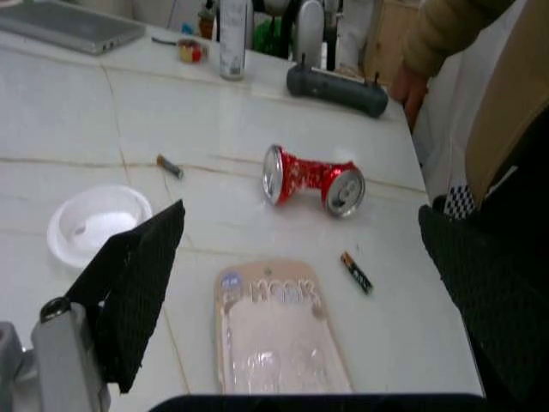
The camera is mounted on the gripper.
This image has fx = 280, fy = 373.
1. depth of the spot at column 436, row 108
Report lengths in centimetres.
174.9
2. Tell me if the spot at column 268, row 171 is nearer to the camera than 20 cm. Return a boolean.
false
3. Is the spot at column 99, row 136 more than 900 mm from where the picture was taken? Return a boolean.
false
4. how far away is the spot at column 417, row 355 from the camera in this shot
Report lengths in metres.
0.265
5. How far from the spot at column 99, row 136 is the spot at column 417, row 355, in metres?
0.474
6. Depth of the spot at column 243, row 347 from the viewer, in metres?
0.242
